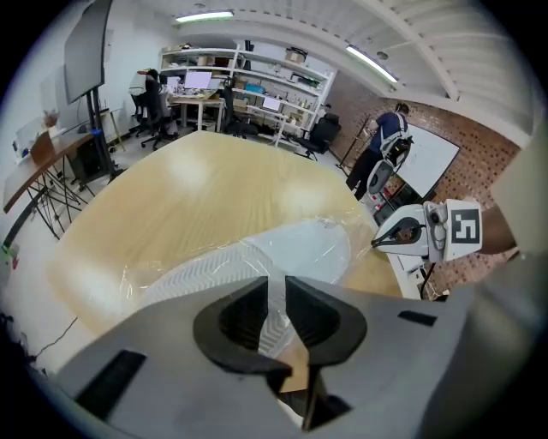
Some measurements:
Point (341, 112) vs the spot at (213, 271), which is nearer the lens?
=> the spot at (213, 271)
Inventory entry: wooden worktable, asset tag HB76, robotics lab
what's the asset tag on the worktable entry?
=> HB76
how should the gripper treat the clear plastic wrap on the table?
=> pinch gently, avoid tearing it
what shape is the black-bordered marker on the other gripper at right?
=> square
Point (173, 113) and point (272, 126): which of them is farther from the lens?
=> point (272, 126)
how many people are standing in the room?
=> one
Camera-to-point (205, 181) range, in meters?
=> roughly 0.230m
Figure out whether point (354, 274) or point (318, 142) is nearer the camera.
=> point (354, 274)
